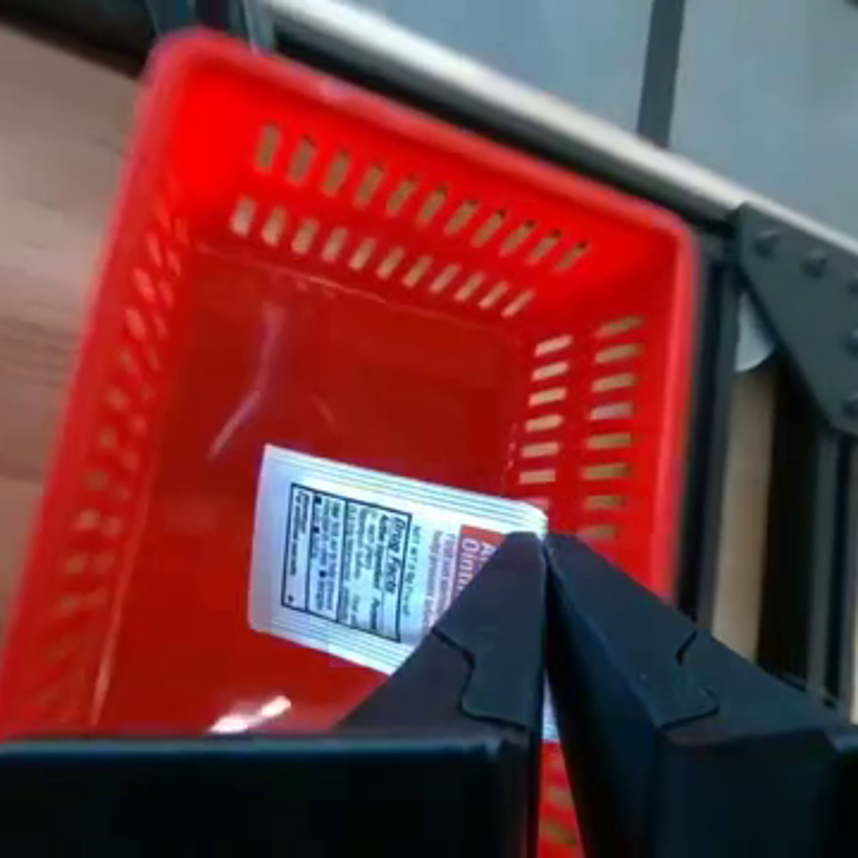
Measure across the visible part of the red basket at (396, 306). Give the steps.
True size ≈ 11.2 cm
Edges: (75, 382), (675, 535)
Apparent size = √((675 − 75)² + (535 − 382)²) = 619 px
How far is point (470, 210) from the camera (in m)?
0.16
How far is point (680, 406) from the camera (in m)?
0.16
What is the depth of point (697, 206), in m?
0.22
